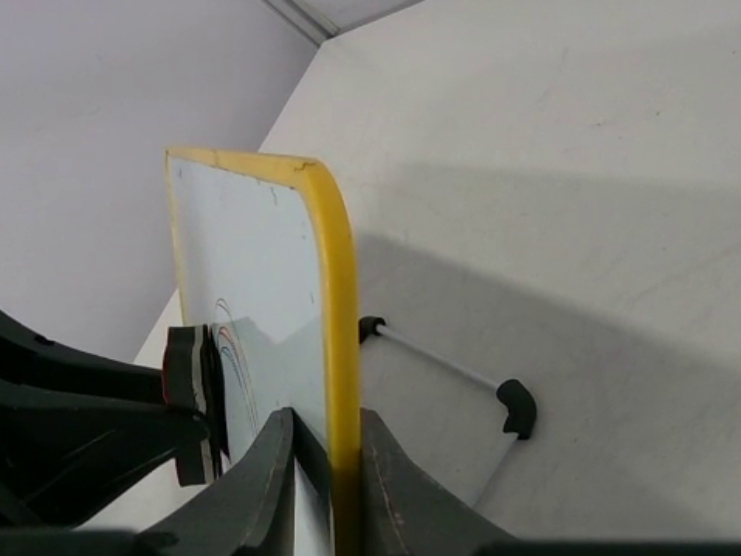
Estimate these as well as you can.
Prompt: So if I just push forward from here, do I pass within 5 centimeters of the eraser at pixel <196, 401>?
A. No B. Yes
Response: A

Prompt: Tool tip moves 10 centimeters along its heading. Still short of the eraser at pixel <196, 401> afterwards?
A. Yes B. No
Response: B

